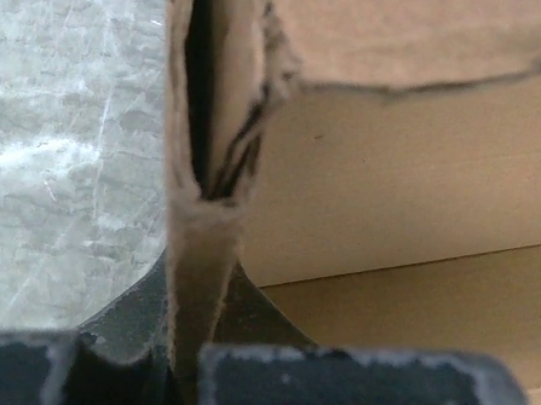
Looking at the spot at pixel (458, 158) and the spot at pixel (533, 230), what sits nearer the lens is the spot at pixel (458, 158).
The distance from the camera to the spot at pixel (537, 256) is 9.4in.
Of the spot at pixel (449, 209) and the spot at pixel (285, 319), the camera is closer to the spot at pixel (285, 319).
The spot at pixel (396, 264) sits 8.8in from the camera.
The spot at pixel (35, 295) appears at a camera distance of 7.6in.
